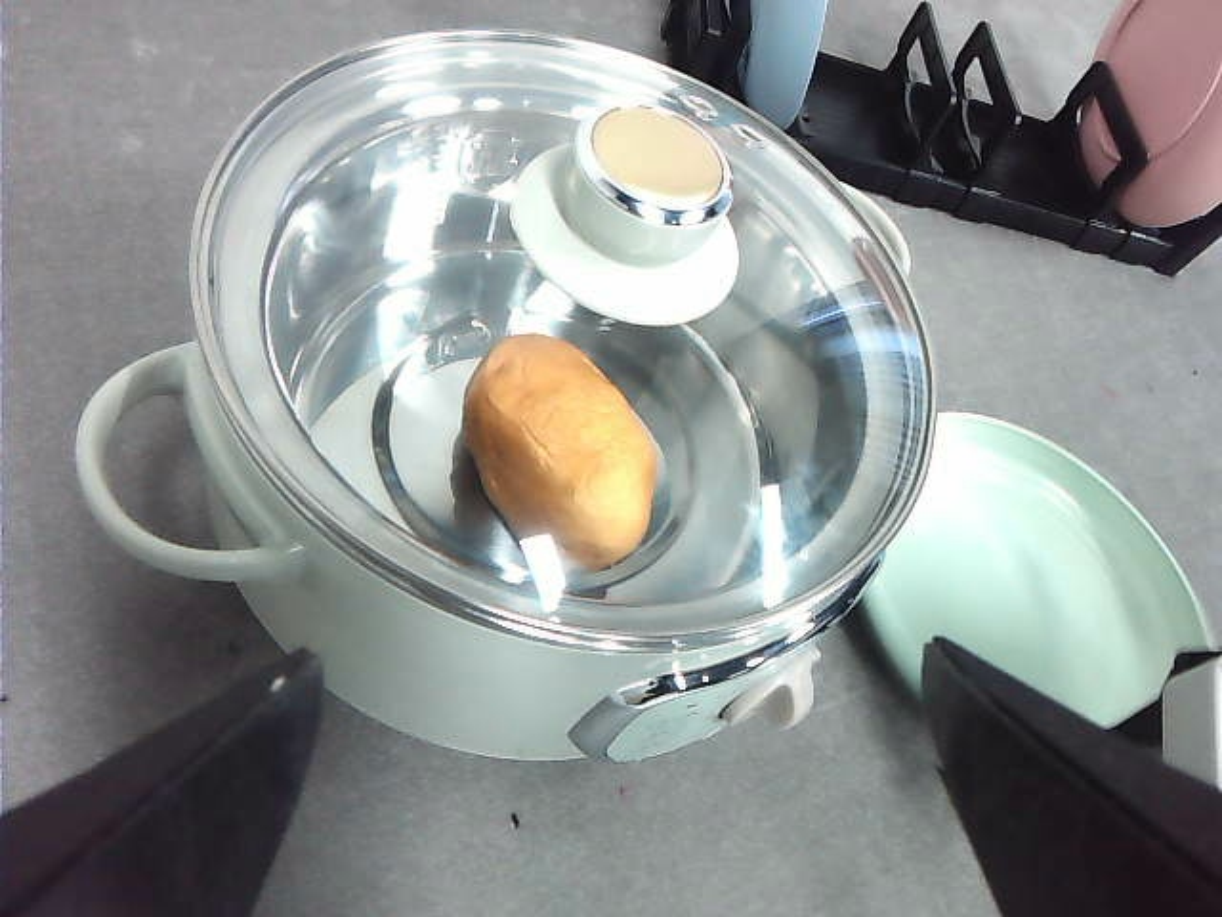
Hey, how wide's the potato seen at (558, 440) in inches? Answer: Around 3.4 inches.
